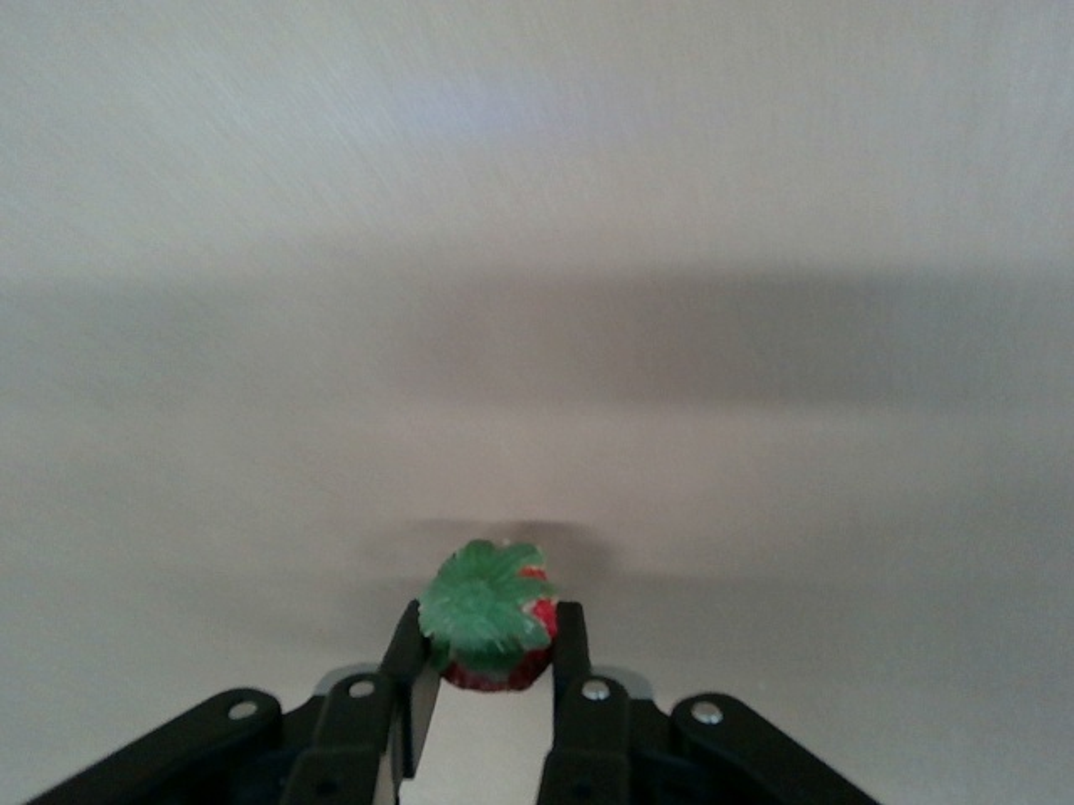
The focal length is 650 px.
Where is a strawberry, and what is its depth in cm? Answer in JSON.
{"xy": [490, 624], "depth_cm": 13.3}
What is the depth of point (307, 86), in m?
0.135
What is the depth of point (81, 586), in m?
0.175
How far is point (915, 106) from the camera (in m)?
0.129
